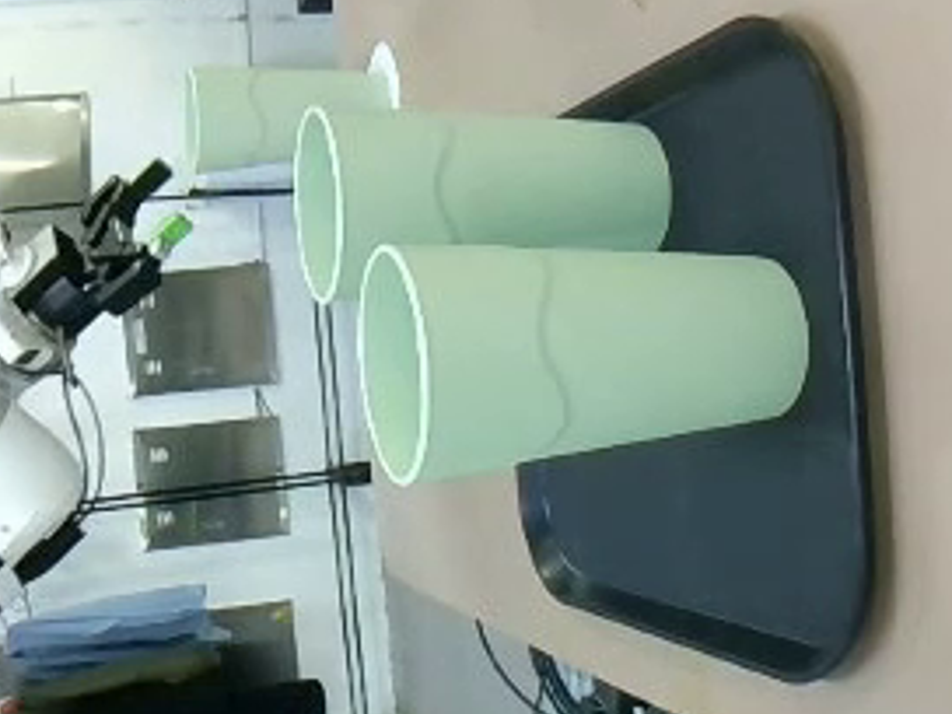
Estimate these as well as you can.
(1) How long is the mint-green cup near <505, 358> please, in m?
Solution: Roughly 0.172m
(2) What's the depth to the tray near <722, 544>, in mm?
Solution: Roughly 559mm
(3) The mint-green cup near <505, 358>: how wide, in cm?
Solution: Roughly 7.1cm
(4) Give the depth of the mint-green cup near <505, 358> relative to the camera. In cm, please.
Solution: Roughly 42.5cm
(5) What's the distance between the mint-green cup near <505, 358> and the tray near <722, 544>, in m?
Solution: Roughly 0.177m
